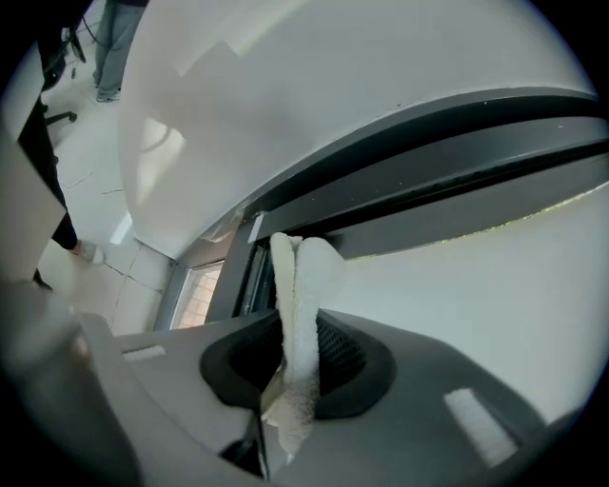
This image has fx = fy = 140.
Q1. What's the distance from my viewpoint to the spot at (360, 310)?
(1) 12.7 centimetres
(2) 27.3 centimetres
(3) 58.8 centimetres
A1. (1)

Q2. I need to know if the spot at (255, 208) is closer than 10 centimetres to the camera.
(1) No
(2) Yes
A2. (1)

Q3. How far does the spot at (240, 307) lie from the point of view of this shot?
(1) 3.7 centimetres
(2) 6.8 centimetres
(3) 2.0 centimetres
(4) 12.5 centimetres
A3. (4)

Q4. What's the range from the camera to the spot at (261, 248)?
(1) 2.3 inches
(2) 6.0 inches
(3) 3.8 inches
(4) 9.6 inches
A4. (2)

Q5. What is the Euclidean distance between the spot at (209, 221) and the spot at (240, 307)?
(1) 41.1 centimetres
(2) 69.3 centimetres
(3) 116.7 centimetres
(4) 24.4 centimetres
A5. (4)

